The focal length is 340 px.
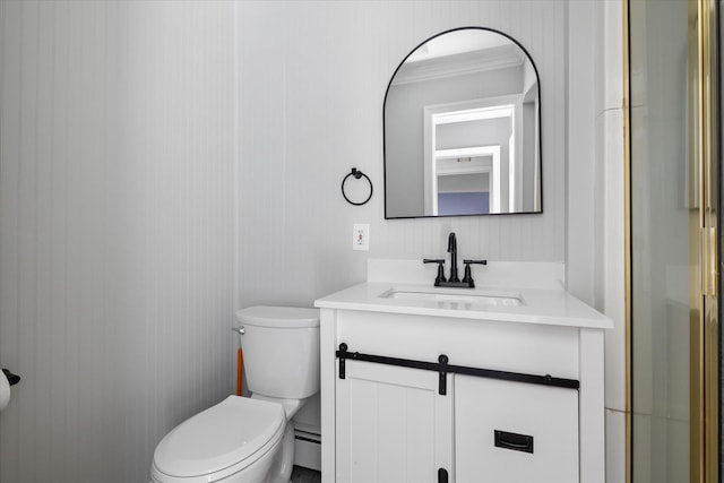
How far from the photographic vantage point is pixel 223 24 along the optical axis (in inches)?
70.1

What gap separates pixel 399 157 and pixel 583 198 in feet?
2.43

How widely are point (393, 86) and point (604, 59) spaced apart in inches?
31.2

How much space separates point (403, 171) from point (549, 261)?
709 mm

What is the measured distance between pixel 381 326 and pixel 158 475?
74cm

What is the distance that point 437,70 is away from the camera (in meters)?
1.49

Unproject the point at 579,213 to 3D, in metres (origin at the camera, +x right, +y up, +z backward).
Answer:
(0.81, 0.10, -1.27)

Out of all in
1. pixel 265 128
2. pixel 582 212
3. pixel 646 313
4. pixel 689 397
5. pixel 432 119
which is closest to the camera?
pixel 689 397

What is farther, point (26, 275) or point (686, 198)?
point (26, 275)

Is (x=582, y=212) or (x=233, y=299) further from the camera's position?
(x=233, y=299)

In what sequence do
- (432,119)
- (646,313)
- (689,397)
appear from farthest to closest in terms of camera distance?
(432,119) → (646,313) → (689,397)

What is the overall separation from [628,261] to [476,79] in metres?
0.90

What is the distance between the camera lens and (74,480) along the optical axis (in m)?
1.13

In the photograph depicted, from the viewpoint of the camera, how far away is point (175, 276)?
1499mm

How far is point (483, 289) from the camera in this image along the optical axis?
1.40 metres

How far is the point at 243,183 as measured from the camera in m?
1.88

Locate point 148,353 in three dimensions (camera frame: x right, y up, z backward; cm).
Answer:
(-85, -45, -137)

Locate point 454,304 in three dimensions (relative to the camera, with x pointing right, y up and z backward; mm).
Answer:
(296, -204, -1098)

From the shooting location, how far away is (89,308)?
3.85ft

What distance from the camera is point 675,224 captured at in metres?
0.80

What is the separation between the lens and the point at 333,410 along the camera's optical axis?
1153 millimetres

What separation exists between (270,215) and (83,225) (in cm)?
80

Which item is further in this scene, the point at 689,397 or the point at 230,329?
the point at 230,329
